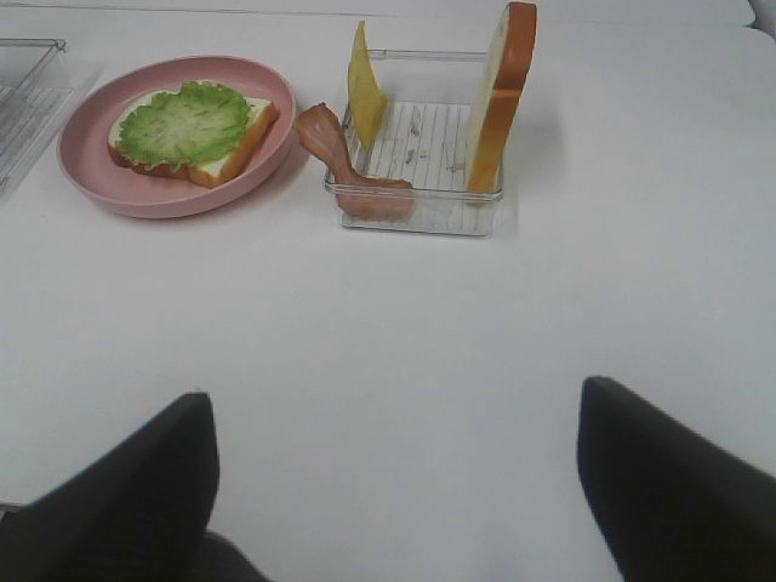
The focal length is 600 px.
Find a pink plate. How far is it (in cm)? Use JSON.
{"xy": [127, 193], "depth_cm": 50.9}
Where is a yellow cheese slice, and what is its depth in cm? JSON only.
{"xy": [367, 102], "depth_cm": 53.8}
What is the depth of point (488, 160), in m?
0.443
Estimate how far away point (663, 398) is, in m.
0.375
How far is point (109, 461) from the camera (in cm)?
8.9
